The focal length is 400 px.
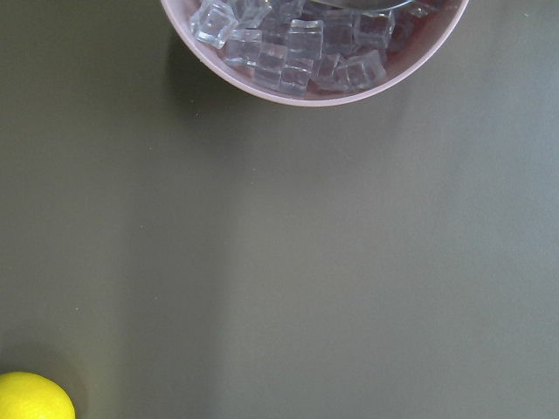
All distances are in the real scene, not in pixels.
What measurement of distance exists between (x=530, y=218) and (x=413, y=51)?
0.191 m

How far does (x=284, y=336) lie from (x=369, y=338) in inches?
3.02

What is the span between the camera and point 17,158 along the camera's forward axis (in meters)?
0.349

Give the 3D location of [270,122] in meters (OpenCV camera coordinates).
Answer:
(-0.009, -0.073, 0.346)

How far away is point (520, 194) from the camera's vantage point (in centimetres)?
35.0

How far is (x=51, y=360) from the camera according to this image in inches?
14.37

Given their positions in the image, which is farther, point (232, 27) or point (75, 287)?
point (75, 287)

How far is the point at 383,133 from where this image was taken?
34.6cm

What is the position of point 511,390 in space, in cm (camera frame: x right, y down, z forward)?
(20.9, 16.6, 36.5)

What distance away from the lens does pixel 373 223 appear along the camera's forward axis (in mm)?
353

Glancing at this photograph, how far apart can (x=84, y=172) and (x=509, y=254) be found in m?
0.378

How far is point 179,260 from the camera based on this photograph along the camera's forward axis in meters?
0.357

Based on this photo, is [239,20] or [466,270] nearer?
[239,20]

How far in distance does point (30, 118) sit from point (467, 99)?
37.4 cm

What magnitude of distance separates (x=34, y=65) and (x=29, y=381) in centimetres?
26.6

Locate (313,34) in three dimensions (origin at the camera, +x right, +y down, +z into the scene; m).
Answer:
(0.023, -0.123, 0.285)

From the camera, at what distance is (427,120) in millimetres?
345

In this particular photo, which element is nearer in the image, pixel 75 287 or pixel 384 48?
pixel 384 48

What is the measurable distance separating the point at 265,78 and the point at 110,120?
14.6 centimetres

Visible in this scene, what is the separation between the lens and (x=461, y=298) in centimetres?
35.8

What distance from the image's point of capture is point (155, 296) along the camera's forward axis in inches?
14.16
